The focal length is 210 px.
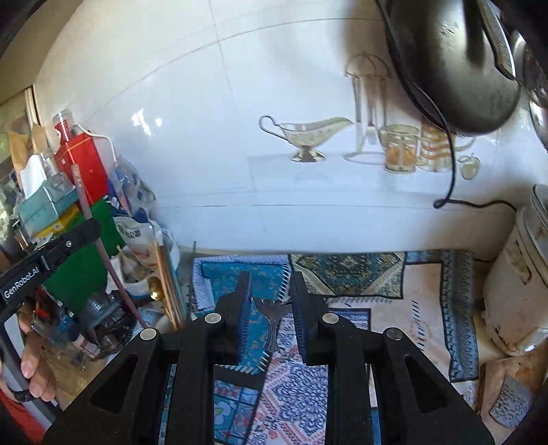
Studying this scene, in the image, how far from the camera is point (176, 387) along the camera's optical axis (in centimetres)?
4.3

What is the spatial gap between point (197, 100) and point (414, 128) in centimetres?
33.1

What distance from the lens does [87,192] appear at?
0.389 metres

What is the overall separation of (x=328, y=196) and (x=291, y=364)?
0.289 meters

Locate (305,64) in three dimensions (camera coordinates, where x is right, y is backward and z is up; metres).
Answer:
(0.049, -0.214, 0.212)

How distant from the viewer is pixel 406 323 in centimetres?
30.0

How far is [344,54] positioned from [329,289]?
0.413 m

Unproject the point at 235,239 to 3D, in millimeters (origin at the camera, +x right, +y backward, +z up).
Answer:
(-72, -460, -29)

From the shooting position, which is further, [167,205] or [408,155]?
[167,205]

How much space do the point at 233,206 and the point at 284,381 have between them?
0.332 m

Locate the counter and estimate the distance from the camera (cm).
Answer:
[425, 284], 33.9 cm

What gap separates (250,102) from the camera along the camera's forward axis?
0.883ft

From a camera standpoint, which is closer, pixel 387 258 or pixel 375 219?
pixel 375 219

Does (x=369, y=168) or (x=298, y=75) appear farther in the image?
(x=369, y=168)

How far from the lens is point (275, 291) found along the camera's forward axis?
431 mm

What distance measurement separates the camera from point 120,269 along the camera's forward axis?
15.41 inches

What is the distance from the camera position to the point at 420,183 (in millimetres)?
268

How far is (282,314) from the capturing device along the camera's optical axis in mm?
386
